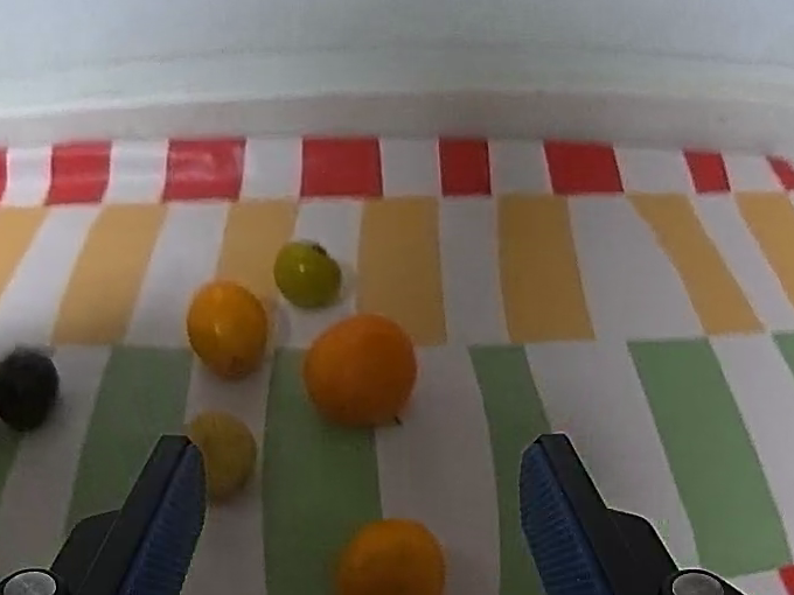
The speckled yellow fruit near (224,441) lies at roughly 228 millimeters from the camera.
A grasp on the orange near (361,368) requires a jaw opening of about 39 millimeters.
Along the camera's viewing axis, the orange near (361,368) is 241 millimeters out.
